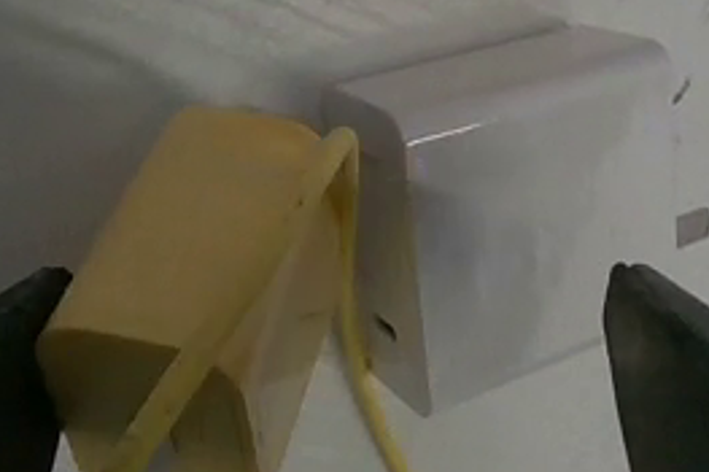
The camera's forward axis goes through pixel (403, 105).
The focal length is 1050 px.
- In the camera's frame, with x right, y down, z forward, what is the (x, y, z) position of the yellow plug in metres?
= (-0.024, 0.024, 0.122)
